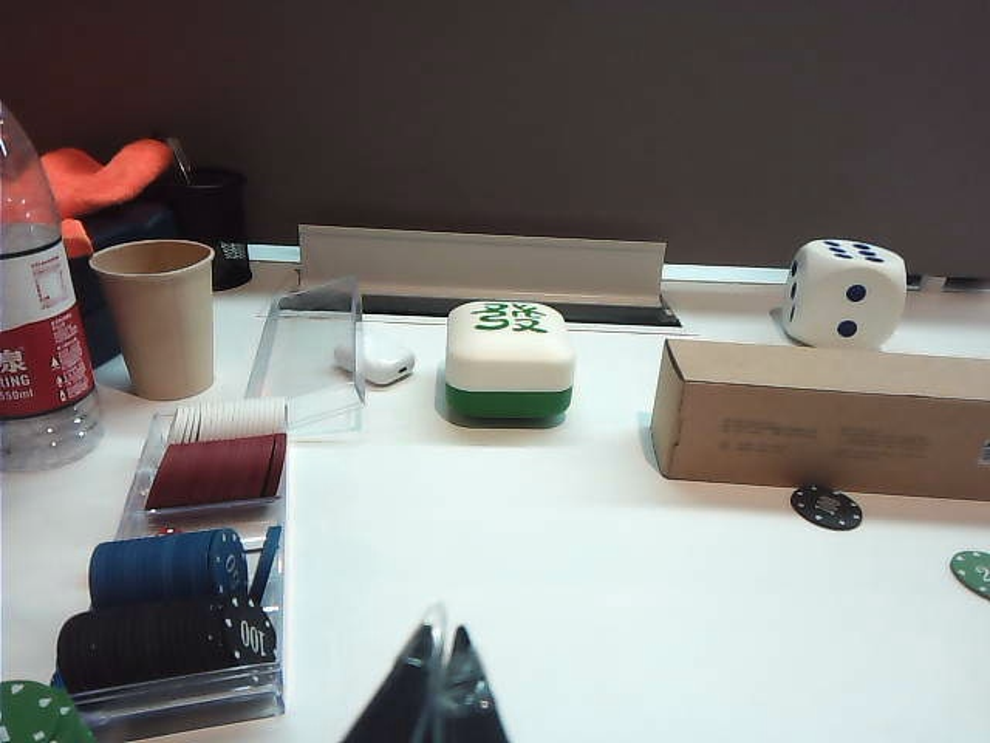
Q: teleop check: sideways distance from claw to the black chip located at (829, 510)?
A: Right: 7.5 in.
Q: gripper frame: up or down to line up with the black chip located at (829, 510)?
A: Down.
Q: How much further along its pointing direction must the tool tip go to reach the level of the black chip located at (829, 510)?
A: 10.0 in.
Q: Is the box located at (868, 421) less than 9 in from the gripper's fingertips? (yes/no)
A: No.
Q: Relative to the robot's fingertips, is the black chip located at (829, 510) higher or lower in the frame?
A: Higher.
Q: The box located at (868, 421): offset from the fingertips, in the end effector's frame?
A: Right: 8.4 in, then down: 5.6 in, then forward: 11.0 in.
